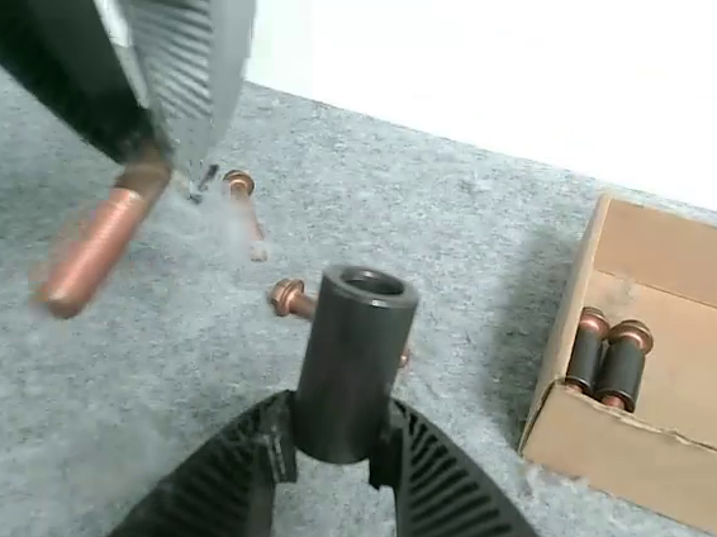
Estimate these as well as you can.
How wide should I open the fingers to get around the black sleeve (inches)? 0.7
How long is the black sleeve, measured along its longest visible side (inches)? 1.6
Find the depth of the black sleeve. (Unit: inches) 4.1
